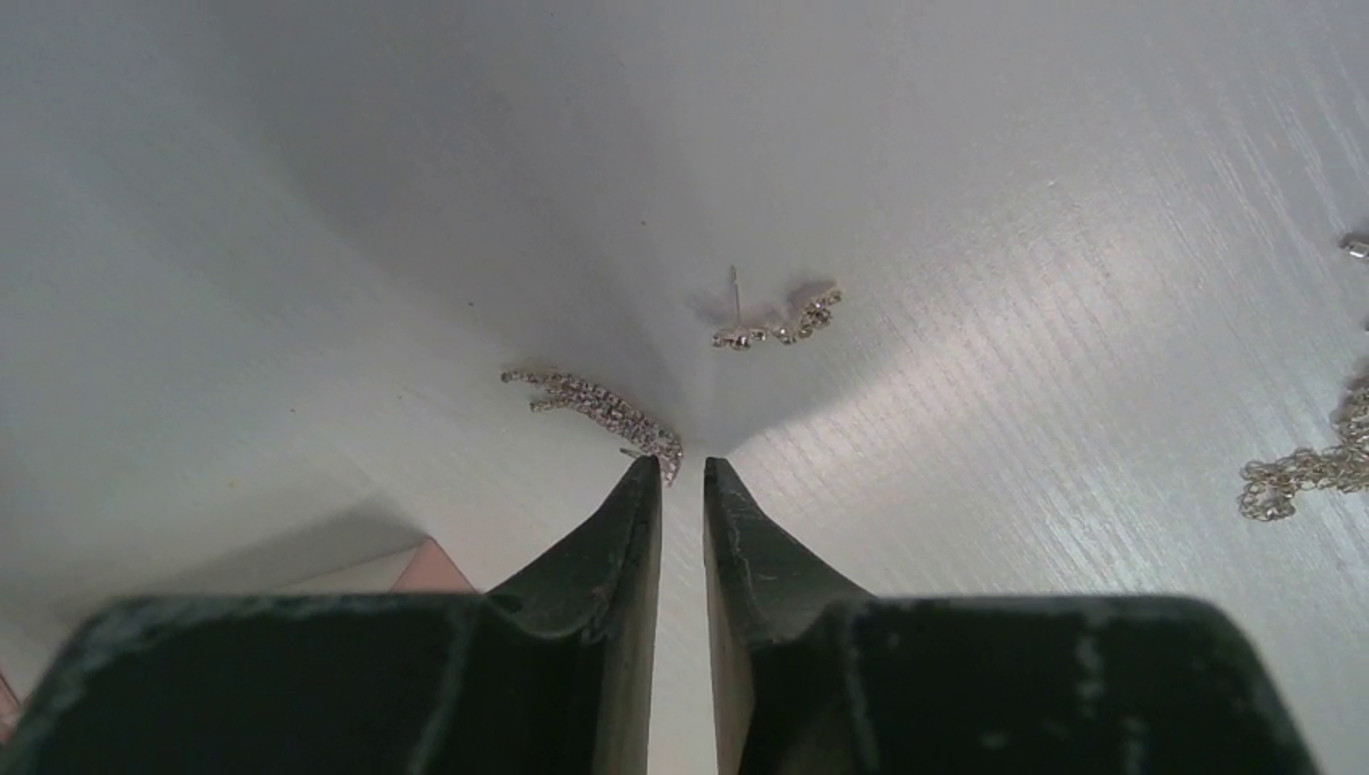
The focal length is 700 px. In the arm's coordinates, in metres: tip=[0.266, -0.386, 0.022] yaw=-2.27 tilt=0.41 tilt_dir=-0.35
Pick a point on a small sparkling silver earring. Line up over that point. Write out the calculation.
Small sparkling silver earring: at (733, 338)
Going straight down, the gripper lands at: (688, 446)
Gap right in the image: about 0.010 m
Gap up in the image: about 0.028 m
Image right, in the arm's axes = (cos(yaw), sin(yaw)) = (cos(-2.27), sin(-2.27)) = (-0.644, -0.765)
Image up, in the arm's axes = (-sin(yaw), cos(yaw)) = (0.765, -0.644)
Move = gap right * image right + gap up * image up = 0.010 * (-0.644, -0.765) + 0.028 * (0.765, -0.644) = (0.015, -0.026) m
New position = tip + move = (0.266, -0.386) + (0.015, -0.026) = (0.281, -0.412) m
Distance to move = sqrt(0.015^2 + (-0.026)^2) = 0.030 m
Lined up before moving (within 0.02 m)? 0.030 >= 0.02, so no
